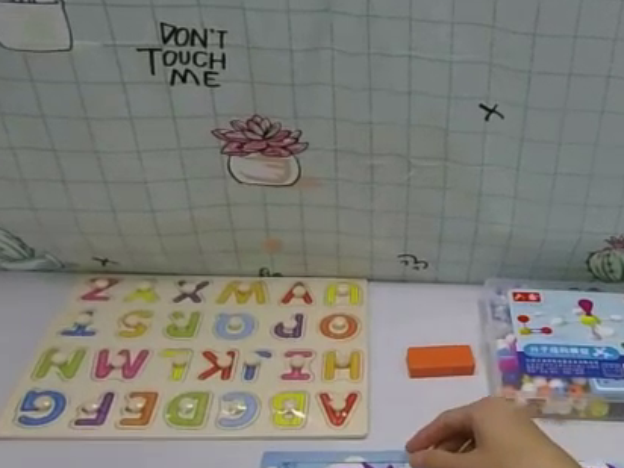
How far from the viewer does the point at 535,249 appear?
72.8 centimetres

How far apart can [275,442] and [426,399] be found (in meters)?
0.134

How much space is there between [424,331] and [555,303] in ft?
0.436

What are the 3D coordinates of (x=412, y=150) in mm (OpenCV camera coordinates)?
(92, -85, 664)

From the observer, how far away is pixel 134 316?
742 mm

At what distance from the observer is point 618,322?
0.677 meters

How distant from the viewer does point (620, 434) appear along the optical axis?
24.21 inches

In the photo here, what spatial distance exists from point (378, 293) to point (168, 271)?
0.715 ft

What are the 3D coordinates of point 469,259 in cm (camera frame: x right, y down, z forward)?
(16.4, 2.9, 75.0)

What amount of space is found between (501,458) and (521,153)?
30.3 cm

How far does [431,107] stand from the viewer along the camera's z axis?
0.632 meters

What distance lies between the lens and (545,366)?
24.99 inches

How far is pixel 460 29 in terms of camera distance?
0.580m

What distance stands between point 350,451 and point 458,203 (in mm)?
266

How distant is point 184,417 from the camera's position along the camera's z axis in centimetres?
64.0

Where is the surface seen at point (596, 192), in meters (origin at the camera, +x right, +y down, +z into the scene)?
(0.271, -0.043, 0.672)

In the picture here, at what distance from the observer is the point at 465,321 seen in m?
0.735
